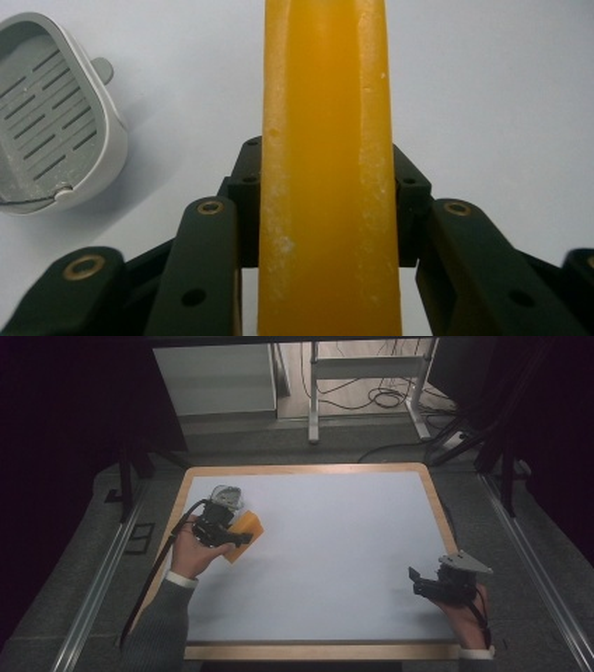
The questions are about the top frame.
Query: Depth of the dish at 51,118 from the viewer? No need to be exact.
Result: about 0.19 m
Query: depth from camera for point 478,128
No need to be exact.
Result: about 0.24 m
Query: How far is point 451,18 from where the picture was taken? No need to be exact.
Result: about 0.27 m
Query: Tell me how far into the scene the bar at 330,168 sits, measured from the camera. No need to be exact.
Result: about 0.07 m
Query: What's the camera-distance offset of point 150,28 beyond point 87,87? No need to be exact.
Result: about 0.08 m
